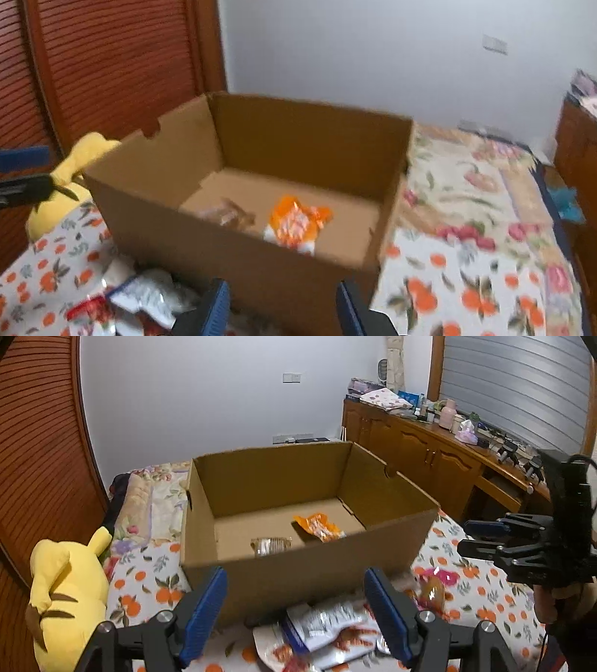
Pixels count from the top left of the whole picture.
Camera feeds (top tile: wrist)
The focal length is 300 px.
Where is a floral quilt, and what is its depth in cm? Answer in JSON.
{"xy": [474, 178], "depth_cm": 89.6}
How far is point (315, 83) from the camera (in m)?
2.009
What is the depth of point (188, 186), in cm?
42.0
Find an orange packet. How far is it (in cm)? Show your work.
Location: (297, 224)
Opposite edges: (270, 215), (319, 231)
Span in pixels = √((319 − 270)² + (231 − 215)²) = 52 px
Physical span ≈ 6.1 cm
Distance = focal length × physical span ÷ span in pixels = 300 × 6.1 ÷ 52 = 35.2 cm
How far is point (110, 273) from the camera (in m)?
0.279
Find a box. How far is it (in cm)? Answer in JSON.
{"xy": [241, 271], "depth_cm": 21.3}
